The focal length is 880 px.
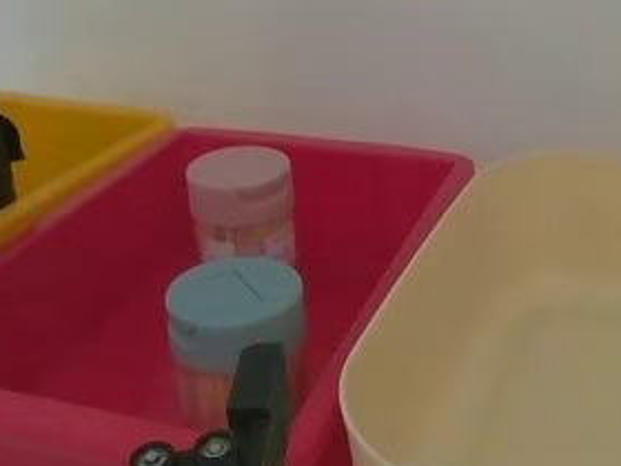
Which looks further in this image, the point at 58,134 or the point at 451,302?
the point at 58,134

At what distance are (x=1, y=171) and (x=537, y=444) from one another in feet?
1.062

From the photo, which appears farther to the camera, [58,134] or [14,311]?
[58,134]

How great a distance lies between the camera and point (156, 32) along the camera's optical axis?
0.576 metres

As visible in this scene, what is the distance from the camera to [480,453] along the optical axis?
0.363 m

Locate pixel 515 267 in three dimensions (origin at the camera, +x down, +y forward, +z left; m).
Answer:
(0.018, 0.442, -0.106)

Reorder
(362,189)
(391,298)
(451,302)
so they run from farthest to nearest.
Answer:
(362,189), (451,302), (391,298)

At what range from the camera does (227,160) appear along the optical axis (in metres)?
0.418

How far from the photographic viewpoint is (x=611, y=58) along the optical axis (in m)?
0.451

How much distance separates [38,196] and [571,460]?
0.270 meters

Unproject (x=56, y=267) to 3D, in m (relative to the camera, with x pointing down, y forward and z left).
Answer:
(0.015, 0.418, 0.113)

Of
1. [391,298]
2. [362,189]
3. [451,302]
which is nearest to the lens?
[391,298]

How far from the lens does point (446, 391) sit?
0.385 m

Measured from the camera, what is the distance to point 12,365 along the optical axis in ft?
1.319

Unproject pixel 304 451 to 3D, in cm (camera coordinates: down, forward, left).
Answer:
(6.8, 28.2, 0.1)

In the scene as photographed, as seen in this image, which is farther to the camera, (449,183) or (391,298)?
(449,183)

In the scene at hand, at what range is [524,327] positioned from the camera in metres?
0.425

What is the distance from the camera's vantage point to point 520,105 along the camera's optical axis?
48.8cm

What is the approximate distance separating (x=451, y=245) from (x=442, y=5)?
0.163 meters

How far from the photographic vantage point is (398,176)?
0.456 m

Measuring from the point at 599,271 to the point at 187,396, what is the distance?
8.77 inches

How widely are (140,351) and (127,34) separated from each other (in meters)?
0.243

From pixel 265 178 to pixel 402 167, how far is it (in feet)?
0.286
